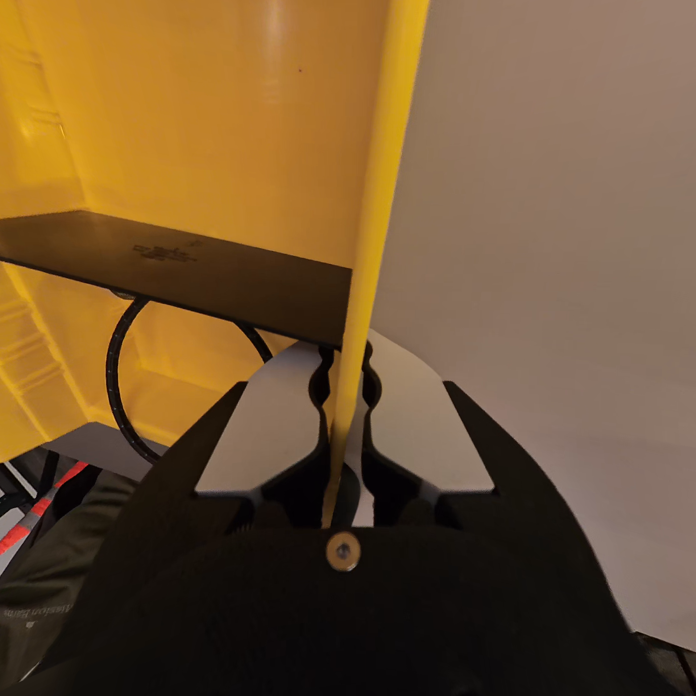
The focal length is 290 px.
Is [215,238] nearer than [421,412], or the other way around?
[421,412]

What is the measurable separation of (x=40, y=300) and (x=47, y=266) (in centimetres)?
8.4

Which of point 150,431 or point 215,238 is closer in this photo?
point 215,238

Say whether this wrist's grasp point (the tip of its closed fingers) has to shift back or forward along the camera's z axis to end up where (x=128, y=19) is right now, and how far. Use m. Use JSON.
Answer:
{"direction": "back", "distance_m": 0.019}

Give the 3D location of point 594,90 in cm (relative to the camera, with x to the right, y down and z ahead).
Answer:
(8.8, -9.2, 10.4)

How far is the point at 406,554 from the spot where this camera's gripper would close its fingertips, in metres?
0.105

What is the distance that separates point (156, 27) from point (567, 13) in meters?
0.160

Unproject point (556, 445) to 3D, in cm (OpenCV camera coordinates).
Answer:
(13.4, 6.2, 18.7)

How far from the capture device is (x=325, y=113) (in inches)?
4.97

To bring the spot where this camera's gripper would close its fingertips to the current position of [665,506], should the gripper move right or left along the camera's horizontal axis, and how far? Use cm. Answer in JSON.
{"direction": "right", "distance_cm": 20.6}

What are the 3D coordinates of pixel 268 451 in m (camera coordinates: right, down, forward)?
(-0.020, 0.026, 0.072)

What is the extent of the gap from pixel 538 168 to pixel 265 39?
4.84 inches

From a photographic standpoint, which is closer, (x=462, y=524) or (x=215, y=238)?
(x=462, y=524)

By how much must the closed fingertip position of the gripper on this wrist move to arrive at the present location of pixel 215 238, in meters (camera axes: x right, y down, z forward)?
(-0.075, -0.056, 0.023)

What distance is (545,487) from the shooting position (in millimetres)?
64

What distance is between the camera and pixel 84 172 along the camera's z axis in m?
0.166

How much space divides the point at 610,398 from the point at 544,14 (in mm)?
173

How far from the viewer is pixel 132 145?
153 mm

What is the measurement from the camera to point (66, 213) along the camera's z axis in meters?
0.167

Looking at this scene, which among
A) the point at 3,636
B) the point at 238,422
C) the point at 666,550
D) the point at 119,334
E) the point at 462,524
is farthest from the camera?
the point at 3,636

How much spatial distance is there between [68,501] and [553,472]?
832 millimetres

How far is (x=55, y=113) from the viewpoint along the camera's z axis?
0.499ft

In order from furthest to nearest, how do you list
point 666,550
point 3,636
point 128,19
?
point 3,636 > point 666,550 > point 128,19

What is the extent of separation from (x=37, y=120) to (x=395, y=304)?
0.205m

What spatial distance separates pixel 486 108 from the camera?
0.114 m

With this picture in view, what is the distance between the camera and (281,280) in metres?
0.133

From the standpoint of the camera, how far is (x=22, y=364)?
174 mm
